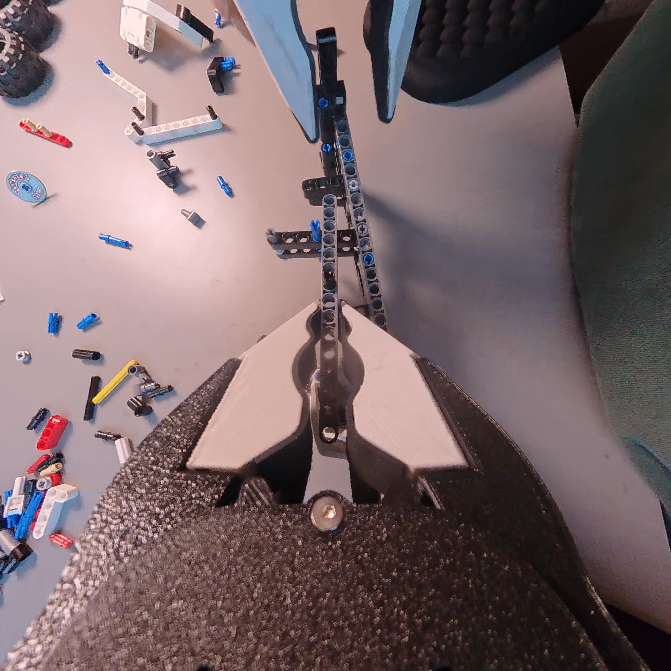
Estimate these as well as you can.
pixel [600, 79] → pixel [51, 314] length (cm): 41.6
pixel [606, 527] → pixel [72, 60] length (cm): 56.4
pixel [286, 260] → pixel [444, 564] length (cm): 19.9
